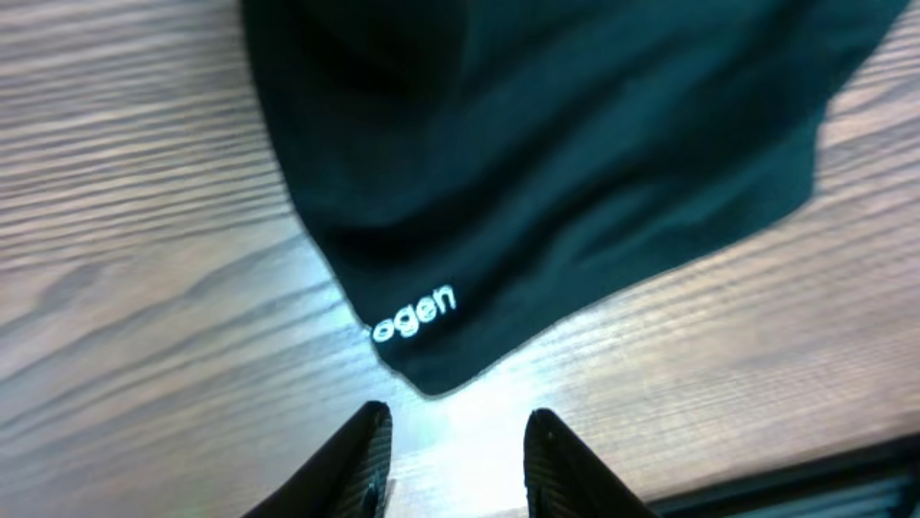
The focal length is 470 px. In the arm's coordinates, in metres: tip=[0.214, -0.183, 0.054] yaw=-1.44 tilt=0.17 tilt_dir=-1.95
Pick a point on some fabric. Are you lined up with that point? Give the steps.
Fabric: pixel (535, 146)
Spot straight below the gripper: (430, 268)
Offset right in the image ≈ 0.030 m
Offset up in the image ≈ 0.038 m
Image right, in the arm's axes = (cos(yaw), sin(yaw)) = (cos(-1.44), sin(-1.44)) = (0.130, -0.991)
Image up, in the arm's axes = (-sin(yaw), cos(yaw)) = (0.991, 0.130)
Move = offset right · image right + offset up · image up = 0.030 · (0.130, -0.991) + 0.038 · (0.991, 0.130) = (0.042, -0.025) m
Target = tip + move = (0.214, -0.183) + (0.042, -0.025) = (0.256, -0.208) m
Distance to move = √(0.042² + (-0.025)²) = 0.049 m
Lined up (within 0.02 m)? 0.049 ≥ 0.02, so no
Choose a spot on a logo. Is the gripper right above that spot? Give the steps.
Logo: pixel (420, 314)
Spot straight below the gripper: (430, 268)
Offset right in the image ≈ -0.004 m
Offset up in the image ≈ -0.020 m
Image right, in the arm's axes = (cos(yaw), sin(yaw)) = (cos(-1.44), sin(-1.44)) = (0.130, -0.991)
Image up, in the arm's axes = (-sin(yaw), cos(yaw)) = (0.991, 0.130)
Move = offset right · image right + offset up · image up = -0.004 · (0.130, -0.991) + (-0.020) · (0.991, 0.130) = (-0.020, 0.001) m
Target = tip + move = (0.214, -0.183) + (-0.020, 0.001) = (0.194, -0.182) m
Distance to move = √((-0.020)² + 0.001²) = 0.02002 m
Lined up (within 0.02 m)? 0.02002 ≥ 0.02, so no
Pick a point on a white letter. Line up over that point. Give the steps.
White letter: pixel (384, 330)
Spot straight below the gripper: (430, 268)
Offset right in the image ≈ -0.016 m
Offset up in the image ≈ -0.026 m
Image right, in the arm's axes = (cos(yaw), sin(yaw)) = (cos(-1.44), sin(-1.44)) = (0.130, -0.991)
Image up, in the arm's axes = (-sin(yaw), cos(yaw)) = (0.991, 0.130)
Move = offset right · image right + offset up · image up = -0.016 · (0.130, -0.991) + (-0.026) · (0.991, 0.130) = (-0.028, 0.012) m
Target = tip + move = (0.214, -0.183) + (-0.028, 0.012) = (0.186, -0.171) m
Distance to move = √((-0.028)² + 0.012²) = 0.030 m
Lined up already (within 0.02 m)? 0.030 ≥ 0.02, so no
